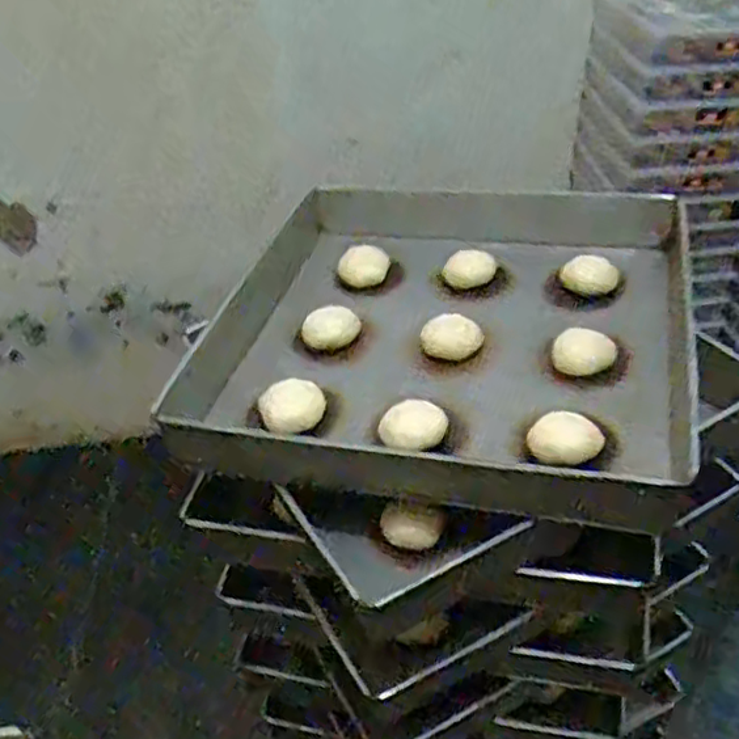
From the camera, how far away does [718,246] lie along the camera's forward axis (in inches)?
24.57

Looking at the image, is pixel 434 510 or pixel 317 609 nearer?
pixel 434 510

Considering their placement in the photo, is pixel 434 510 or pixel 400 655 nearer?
pixel 434 510

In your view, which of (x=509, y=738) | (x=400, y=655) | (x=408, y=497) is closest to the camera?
(x=408, y=497)

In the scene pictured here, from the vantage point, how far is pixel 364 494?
2.061 feet

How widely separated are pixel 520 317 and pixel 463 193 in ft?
0.624

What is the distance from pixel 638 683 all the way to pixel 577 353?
0.300 metres

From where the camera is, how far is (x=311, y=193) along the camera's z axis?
0.977 meters

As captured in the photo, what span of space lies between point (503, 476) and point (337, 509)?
154 millimetres

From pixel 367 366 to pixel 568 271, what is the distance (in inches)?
9.11

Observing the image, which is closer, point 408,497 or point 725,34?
point 725,34

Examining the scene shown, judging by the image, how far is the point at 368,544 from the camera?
662 mm

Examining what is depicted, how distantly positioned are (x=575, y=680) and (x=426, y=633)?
0.148 m

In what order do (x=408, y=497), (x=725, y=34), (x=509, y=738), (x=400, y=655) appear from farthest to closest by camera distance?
(x=509, y=738), (x=400, y=655), (x=408, y=497), (x=725, y=34)

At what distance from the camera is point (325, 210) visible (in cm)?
98.6

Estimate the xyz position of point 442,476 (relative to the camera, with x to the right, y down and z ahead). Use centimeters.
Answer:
(5.4, 7.9, 57.9)

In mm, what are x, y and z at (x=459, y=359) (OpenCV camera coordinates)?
(85, -9, 743)

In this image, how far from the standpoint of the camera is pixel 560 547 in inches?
23.80

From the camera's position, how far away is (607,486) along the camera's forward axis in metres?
0.557

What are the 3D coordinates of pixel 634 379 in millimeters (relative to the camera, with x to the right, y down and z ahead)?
(238, 9, 705)

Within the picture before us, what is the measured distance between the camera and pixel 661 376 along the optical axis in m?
0.701

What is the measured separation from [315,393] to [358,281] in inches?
8.35

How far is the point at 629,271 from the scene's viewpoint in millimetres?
798
